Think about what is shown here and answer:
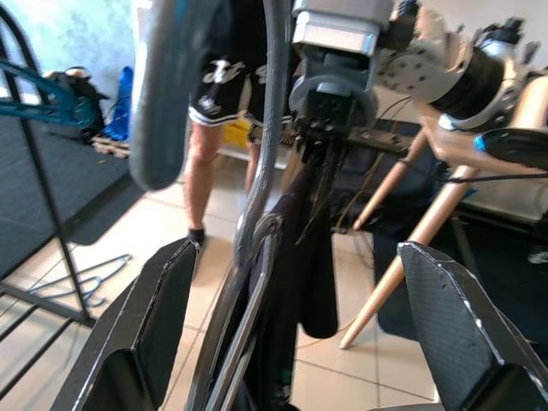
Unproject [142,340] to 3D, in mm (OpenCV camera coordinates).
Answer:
(-26, 27, 68)

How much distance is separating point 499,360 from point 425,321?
1.08 inches

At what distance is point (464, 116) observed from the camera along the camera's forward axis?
0.318 m

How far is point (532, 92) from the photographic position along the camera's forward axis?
0.922 ft

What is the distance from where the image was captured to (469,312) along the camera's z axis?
7.4 centimetres

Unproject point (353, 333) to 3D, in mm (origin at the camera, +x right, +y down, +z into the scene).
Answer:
(217, 370, 985)

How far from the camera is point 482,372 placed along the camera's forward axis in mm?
67

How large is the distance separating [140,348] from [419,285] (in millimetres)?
73

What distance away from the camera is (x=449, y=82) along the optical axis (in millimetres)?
289

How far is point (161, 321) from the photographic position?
0.076m

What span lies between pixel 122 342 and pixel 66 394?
12 mm

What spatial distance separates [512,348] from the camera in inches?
2.58

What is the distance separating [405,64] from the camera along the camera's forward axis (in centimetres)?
28.4

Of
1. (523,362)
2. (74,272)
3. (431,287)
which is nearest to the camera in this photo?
(523,362)

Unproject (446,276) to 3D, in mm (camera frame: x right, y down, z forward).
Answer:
(42, 18, 85)

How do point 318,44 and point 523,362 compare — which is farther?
point 318,44

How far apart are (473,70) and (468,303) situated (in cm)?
27.5

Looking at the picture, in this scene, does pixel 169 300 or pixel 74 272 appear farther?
pixel 74 272

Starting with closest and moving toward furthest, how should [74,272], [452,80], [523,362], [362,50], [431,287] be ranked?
[523,362] < [431,287] < [362,50] < [452,80] < [74,272]

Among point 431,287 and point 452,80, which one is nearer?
point 431,287

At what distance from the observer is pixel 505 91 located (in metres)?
0.294

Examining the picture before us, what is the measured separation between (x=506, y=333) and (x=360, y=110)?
0.189 m

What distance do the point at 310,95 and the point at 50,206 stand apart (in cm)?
59.5
